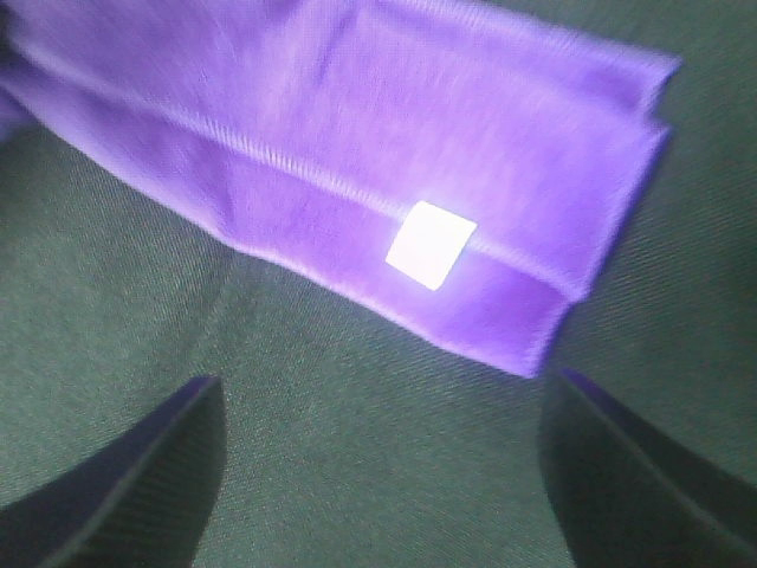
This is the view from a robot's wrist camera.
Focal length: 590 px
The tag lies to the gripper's right.
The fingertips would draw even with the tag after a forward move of 14 centimetres.
